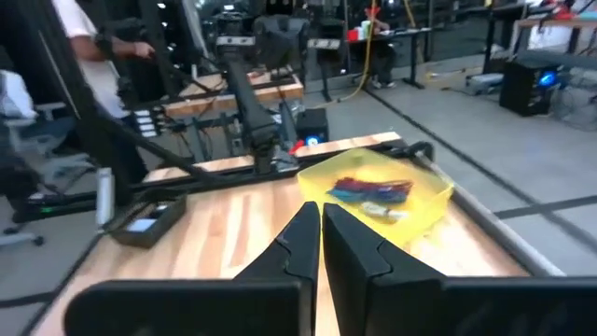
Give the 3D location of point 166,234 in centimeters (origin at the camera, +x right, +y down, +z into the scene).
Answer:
(-27.0, 14.2, 62.7)

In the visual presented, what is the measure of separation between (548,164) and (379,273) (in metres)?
2.789

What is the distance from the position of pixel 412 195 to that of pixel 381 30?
421.9 centimetres

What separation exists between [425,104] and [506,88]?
85.3 centimetres

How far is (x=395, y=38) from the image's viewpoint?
430.8cm

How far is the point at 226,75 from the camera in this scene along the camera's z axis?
29.54 inches

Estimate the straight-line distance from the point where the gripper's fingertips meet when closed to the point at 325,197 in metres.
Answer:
0.497

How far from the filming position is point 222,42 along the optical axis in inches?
16.59

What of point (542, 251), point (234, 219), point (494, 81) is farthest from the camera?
point (494, 81)

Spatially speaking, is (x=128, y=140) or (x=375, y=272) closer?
(x=375, y=272)

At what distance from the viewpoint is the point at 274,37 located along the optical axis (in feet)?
1.292

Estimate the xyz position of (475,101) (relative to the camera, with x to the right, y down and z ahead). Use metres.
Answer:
(2.138, -0.775, 3.616)

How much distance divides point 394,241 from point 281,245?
46.4 cm

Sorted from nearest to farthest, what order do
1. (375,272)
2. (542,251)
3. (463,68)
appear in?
(375,272) < (542,251) < (463,68)

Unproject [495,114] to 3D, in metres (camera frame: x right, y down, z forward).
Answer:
(2.094, -0.544, 3.172)

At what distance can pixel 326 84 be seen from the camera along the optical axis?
4.676 meters

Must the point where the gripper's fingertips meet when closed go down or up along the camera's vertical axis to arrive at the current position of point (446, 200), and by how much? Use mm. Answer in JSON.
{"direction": "down", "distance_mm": 41}

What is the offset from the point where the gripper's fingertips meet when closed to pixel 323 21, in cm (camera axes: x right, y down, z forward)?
(2.8, -22.8, 33.1)

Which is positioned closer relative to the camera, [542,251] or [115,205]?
[115,205]

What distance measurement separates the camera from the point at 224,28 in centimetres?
41.8

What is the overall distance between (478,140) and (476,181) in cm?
71.6

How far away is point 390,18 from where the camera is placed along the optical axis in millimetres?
4364

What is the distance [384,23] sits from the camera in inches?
169.79

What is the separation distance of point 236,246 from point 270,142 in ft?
0.906

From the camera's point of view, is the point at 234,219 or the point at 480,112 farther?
the point at 480,112

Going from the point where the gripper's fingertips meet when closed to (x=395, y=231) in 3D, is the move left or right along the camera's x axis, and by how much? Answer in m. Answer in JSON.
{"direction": "right", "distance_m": 0.146}

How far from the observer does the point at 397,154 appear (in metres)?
0.772
